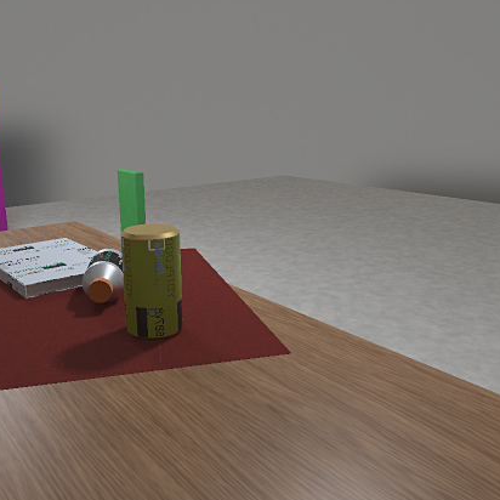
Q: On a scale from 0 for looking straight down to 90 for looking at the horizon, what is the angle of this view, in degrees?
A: approx. 75 degrees
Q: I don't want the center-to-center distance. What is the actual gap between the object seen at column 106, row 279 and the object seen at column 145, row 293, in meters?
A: approx. 0.05 m
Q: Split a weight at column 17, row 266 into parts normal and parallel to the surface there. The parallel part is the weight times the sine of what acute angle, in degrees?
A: approx. 0 degrees
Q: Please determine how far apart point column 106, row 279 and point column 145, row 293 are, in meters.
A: approx. 0.12 m
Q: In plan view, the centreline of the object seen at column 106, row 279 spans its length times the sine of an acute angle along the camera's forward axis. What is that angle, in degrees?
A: approx. 82 degrees
